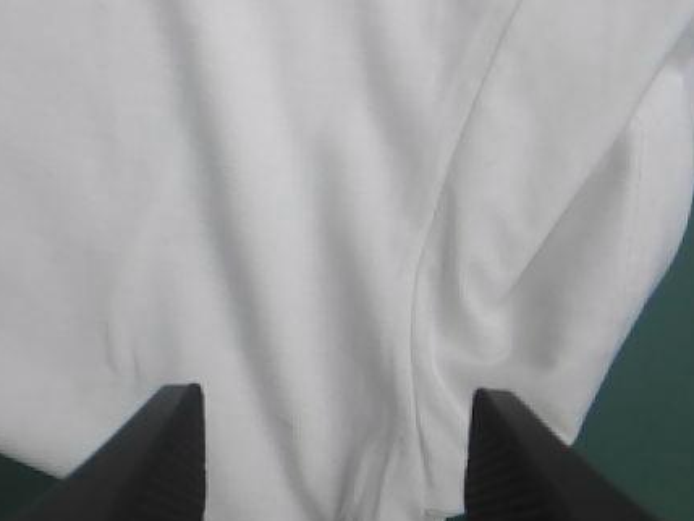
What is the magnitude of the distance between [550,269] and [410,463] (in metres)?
0.07

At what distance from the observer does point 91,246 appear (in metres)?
0.27

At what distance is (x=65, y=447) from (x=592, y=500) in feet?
0.69

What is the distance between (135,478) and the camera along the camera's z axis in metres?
0.09

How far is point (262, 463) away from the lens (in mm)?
258

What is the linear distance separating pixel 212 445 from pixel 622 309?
136mm

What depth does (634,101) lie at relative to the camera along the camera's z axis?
0.832 ft

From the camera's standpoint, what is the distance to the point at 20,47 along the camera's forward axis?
10.59 inches

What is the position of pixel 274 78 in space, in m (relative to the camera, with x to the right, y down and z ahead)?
(-0.024, -0.060, 0.263)

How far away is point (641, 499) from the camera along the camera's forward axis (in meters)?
0.25

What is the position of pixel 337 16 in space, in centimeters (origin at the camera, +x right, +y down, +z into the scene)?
(-0.3, -8.1, 26.2)

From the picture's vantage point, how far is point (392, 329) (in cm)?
25.5

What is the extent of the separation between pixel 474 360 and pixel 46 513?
185 mm

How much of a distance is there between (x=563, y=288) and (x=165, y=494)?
181 millimetres

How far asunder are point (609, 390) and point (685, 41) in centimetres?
11.2

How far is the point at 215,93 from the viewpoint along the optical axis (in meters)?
0.26

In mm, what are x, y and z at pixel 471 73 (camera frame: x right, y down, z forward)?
(40, -60, 257)

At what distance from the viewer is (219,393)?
0.26m
